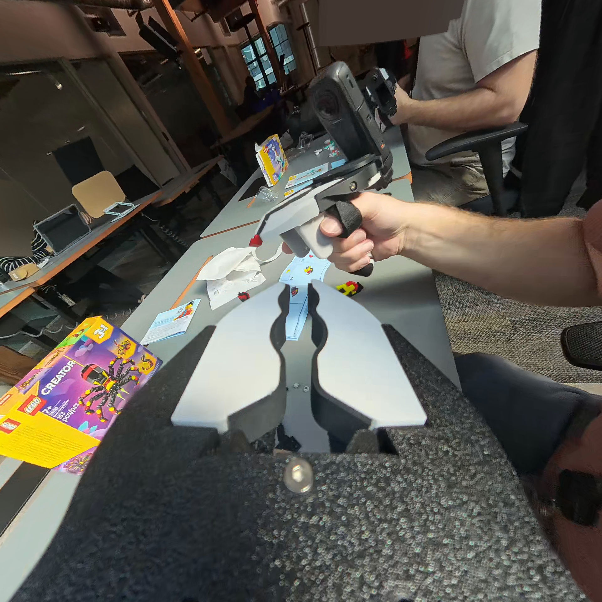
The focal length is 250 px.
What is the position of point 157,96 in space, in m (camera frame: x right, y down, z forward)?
(-2.814, -4.028, 4.965)

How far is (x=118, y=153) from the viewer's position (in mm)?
4234

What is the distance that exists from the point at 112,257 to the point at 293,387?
509.6cm

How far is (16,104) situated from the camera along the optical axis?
3.139 metres

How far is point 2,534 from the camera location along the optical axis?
35.2 centimetres

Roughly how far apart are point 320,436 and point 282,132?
5.531m

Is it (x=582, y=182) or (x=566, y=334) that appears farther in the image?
(x=582, y=182)

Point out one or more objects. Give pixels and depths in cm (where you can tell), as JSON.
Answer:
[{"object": "crumpled white bag", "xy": [233, 264], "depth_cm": 58.4}, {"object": "blue instruction sheet", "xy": [298, 314], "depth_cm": 42.5}, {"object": "booklet", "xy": [172, 320], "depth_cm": 58.7}, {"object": "small yellow-red build", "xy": [349, 288]}]

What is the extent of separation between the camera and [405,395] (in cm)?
6.9

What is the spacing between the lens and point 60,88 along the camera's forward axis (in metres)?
3.601

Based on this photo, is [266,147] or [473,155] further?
[266,147]

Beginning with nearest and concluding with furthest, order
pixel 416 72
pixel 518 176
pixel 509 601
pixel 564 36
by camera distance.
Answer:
pixel 509 601
pixel 564 36
pixel 416 72
pixel 518 176

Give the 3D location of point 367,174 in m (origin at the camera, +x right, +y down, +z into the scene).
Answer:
(0.060, -0.114, 0.228)

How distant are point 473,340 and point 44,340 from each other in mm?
2439

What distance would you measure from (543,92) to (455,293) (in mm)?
746

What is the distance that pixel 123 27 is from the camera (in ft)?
14.695

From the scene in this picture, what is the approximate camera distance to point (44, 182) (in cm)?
326.1

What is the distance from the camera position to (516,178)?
2.966 feet
